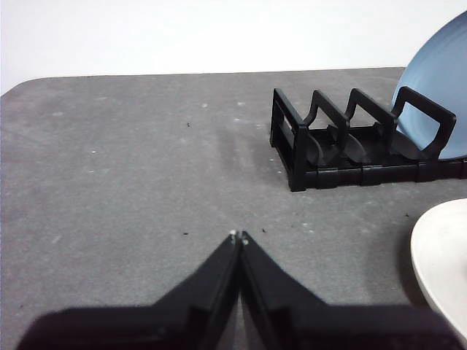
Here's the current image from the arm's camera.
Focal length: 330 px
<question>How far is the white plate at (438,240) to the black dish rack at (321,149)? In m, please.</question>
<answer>About 0.158 metres, straight-line.</answer>
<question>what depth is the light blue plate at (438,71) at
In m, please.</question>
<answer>That's 0.450 metres.</answer>
